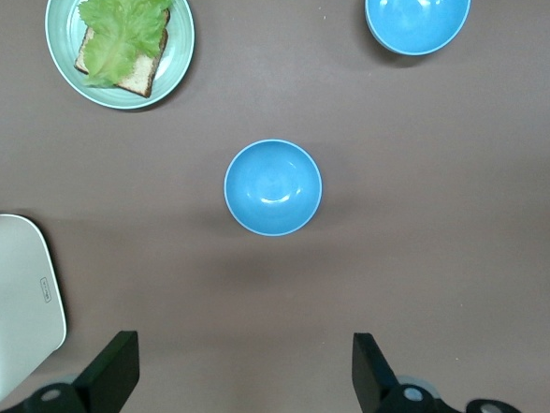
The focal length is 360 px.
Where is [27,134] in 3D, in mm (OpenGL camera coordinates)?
(-366, 107, -527)

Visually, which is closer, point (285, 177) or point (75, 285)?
point (285, 177)

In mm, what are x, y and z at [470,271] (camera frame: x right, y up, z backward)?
(313, -104, -583)

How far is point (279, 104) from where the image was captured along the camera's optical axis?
527mm

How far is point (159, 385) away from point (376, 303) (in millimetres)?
391

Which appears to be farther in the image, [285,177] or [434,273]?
[434,273]

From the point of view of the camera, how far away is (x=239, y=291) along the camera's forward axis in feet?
1.909

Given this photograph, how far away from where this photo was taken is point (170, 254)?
1.862 ft

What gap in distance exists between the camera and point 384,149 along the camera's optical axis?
1.780 feet

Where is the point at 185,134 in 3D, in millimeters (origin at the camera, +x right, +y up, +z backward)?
(-132, 106, -532)

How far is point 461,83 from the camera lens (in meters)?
0.526

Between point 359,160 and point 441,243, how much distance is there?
0.189 metres

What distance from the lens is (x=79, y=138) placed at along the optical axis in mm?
530

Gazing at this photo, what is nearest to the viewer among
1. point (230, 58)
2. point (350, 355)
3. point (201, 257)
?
point (230, 58)

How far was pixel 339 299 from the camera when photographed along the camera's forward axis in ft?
1.928

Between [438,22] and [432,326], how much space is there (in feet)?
1.522

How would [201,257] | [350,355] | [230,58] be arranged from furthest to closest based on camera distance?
[350,355]
[201,257]
[230,58]

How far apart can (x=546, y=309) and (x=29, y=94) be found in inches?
34.43

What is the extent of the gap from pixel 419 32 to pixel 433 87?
8.0 cm

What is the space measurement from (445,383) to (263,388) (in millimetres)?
313

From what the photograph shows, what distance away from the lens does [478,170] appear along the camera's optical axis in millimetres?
551

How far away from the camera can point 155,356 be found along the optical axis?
602 millimetres
